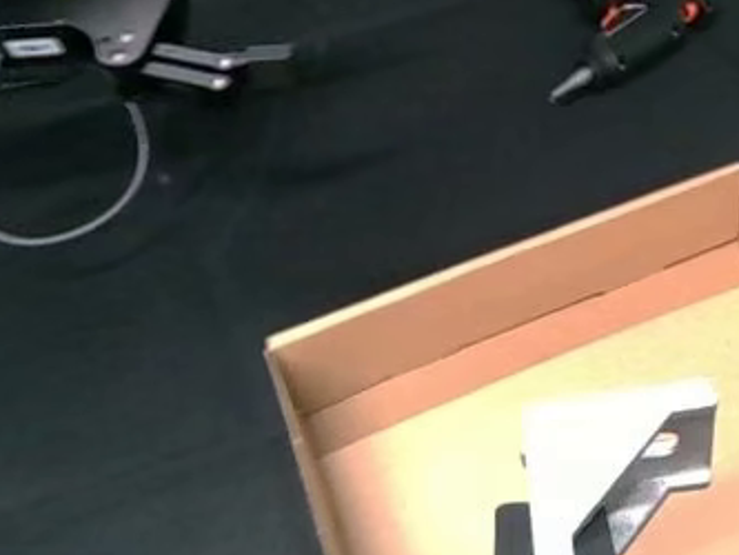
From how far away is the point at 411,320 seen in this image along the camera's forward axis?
33.2 cm

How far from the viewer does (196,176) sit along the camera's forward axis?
0.467m

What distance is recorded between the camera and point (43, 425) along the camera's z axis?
36.8 cm

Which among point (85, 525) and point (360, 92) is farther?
point (360, 92)

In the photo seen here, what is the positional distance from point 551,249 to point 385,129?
16.2cm

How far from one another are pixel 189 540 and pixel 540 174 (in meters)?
0.224

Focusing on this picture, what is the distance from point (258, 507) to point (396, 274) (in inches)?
4.65

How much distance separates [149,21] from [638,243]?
219 millimetres

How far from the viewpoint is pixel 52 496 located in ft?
1.126

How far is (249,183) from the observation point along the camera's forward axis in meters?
0.454

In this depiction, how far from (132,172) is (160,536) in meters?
0.221

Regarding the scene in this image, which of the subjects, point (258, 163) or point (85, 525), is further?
point (258, 163)

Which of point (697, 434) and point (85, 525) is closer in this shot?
point (697, 434)

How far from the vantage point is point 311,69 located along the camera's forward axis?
51.9 cm

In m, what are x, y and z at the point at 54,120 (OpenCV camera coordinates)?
(-0.181, -0.092, 0.527)

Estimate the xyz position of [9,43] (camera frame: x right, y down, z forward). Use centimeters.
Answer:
(-14.8, -9.8, 37.7)

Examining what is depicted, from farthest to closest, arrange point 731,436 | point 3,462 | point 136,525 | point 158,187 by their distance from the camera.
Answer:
point 158,187, point 3,462, point 136,525, point 731,436

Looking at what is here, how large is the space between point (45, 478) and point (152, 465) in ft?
0.133

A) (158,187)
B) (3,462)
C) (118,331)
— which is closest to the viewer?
(3,462)

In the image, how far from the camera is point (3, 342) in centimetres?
40.6

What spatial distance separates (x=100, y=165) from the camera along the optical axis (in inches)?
19.22

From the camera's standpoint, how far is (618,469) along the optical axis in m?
0.146

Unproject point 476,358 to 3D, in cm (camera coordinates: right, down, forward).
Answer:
(4.2, 3.2, 34.5)
